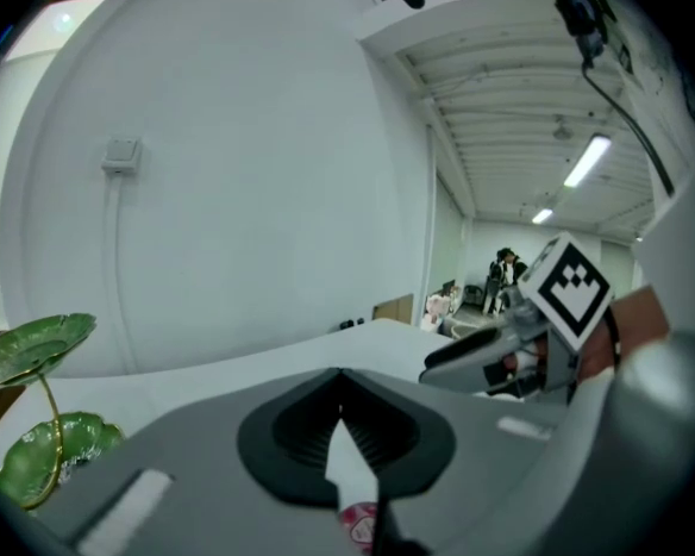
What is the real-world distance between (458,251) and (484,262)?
3.278ft

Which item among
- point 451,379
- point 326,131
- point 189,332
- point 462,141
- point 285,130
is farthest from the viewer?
point 462,141

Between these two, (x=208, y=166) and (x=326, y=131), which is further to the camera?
(x=326, y=131)

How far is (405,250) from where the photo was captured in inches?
50.32

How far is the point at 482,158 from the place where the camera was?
6.916 feet

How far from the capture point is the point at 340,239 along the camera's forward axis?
75.5cm

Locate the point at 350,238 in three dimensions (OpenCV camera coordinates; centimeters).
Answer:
(1.4, -17.7, 79.8)

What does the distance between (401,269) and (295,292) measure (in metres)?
0.873

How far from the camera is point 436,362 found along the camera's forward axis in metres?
0.194

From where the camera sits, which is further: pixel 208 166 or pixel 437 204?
pixel 437 204

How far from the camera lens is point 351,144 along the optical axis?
2.353ft

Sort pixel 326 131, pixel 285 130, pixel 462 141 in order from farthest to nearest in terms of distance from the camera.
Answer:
pixel 462 141 → pixel 326 131 → pixel 285 130

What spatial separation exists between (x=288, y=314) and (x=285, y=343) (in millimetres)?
109

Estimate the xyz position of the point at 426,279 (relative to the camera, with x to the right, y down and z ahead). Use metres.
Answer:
(0.767, 0.010, 1.681)

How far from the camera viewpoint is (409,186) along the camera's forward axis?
123.0 centimetres

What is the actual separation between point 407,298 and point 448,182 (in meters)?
2.558

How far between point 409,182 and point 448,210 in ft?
7.555

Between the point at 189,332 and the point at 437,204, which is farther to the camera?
the point at 437,204

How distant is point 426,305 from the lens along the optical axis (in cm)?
293.3

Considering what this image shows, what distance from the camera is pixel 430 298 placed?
2.950 metres

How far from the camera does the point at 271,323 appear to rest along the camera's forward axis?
55.9 cm

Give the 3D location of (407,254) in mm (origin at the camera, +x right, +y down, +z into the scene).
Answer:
(451, -179, 1318)

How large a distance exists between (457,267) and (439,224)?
245.9 cm
